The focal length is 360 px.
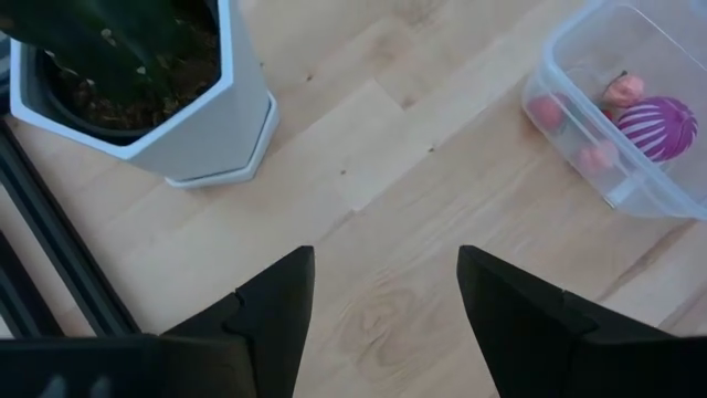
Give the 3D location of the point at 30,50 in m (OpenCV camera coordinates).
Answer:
(-0.197, -0.092, 0.214)

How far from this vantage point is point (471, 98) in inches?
13.43

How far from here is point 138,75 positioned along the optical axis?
0.200 m

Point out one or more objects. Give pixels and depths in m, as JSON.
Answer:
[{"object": "purple striped ball", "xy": [660, 115], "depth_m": 0.286}]

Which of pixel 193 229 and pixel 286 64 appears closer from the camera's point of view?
pixel 193 229

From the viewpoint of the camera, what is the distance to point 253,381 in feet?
0.197

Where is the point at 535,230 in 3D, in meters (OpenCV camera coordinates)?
(0.158, 0.025, 0.316)

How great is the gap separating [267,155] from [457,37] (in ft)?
0.724

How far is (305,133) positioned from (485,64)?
0.188 m

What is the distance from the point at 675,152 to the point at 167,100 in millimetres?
385

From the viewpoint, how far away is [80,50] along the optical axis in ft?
0.569

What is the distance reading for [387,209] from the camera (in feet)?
1.063

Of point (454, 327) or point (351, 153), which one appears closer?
point (454, 327)

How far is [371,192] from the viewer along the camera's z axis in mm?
327

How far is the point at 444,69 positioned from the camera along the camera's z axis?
1.142 feet

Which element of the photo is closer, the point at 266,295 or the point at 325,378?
the point at 266,295

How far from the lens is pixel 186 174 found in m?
0.280

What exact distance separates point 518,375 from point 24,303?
39.7 centimetres
